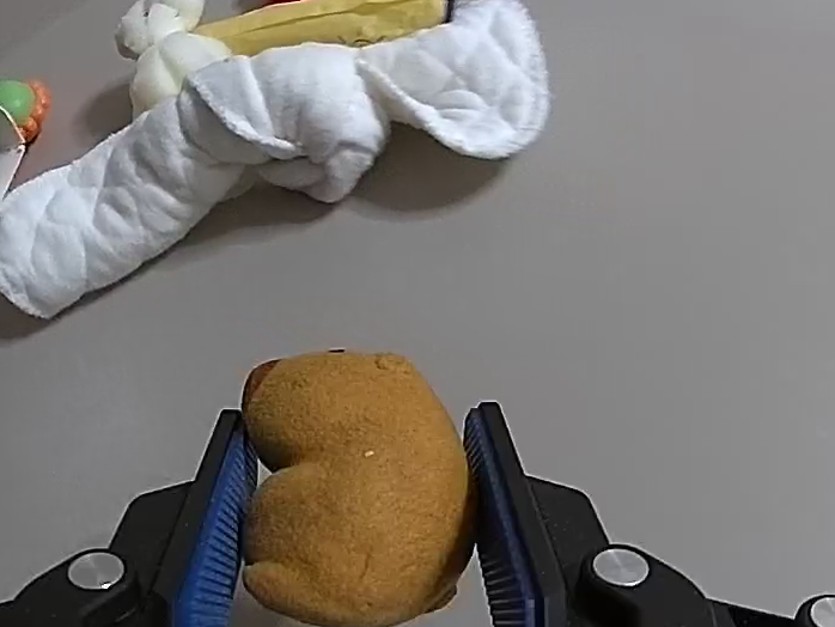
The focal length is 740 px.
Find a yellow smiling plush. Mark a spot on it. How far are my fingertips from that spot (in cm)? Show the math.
Where the fingertips would meet: pixel (365, 451), depth ≈ 12.9 cm
Yellow smiling plush: pixel (360, 518), depth ≈ 9.5 cm
Ahead = object depth − fingertip depth = 9.5 − 12.9 = -3.4 cm
Right of the fingertips ≈ -0.1 cm
Down from the fingertips ≈ 0.0 cm
Total distance = √(ahead² + right² + down²) = √((-3.4)² + (-0.1)² + 0.0²) = 3.4 cm
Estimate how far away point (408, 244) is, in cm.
22.8
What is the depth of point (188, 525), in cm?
8.8
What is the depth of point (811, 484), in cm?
14.6
